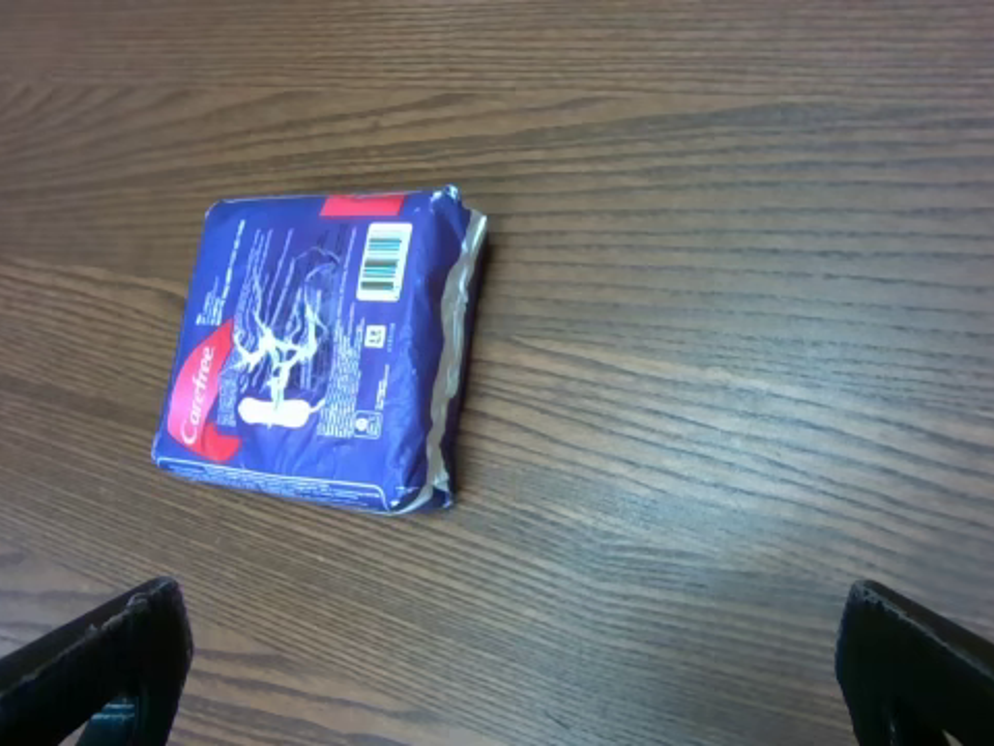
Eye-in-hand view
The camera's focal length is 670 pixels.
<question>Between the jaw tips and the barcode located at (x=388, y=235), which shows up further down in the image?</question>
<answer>The jaw tips</answer>
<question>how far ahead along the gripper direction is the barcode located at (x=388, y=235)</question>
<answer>Approx. 0.193 metres</answer>
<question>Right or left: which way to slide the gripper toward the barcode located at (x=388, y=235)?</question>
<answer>Left</answer>
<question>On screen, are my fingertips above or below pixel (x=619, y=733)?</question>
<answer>Above</answer>
